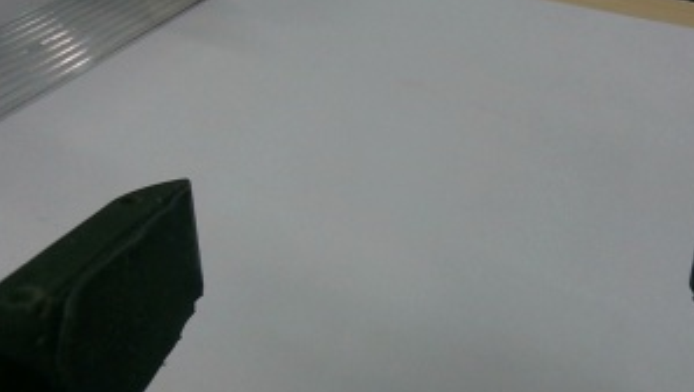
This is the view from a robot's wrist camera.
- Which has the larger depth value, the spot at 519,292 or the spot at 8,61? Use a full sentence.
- Seen from the camera, of the spot at 519,292 and the spot at 8,61 the further one is the spot at 8,61.
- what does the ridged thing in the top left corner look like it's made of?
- shiny metal or clear plastic
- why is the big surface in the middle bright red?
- it isn't red, it's a plain pale grey or white.
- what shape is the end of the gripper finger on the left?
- it narrows to an angular, pointed tip.
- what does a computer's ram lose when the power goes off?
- the data stored in it
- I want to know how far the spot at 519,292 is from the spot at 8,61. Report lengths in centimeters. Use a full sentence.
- The distance of the spot at 519,292 from the spot at 8,61 is about 32.9 cm.
